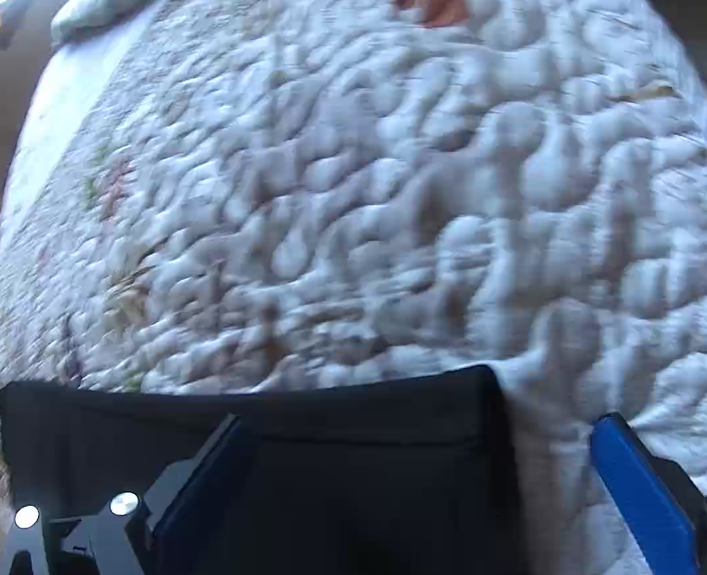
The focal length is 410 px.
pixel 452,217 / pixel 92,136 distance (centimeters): 48.5
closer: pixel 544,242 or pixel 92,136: pixel 544,242
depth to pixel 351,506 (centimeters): 11.2
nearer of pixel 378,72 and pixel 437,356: pixel 437,356
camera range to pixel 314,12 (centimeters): 17.7
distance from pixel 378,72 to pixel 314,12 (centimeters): 7.3
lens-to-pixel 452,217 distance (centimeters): 11.8
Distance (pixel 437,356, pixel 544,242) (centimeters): 4.4
